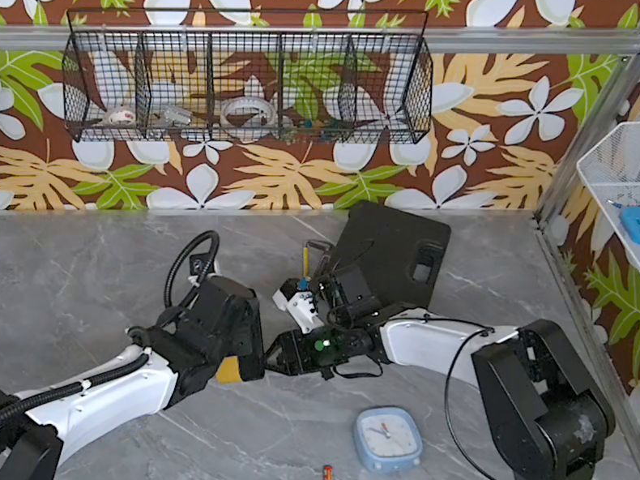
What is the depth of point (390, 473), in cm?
88.2
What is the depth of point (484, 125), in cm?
110.4
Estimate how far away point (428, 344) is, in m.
0.658
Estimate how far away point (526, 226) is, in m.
1.231
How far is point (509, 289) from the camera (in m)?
1.118
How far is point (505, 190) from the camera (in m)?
1.228
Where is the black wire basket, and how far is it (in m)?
(142, 76), 0.984 m
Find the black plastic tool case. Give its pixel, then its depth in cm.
(385, 255), 108.5 cm
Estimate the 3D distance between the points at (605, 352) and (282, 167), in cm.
68.6
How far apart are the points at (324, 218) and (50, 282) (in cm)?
56.0
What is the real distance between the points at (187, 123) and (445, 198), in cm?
59.4
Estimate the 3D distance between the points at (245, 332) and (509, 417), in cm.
36.4
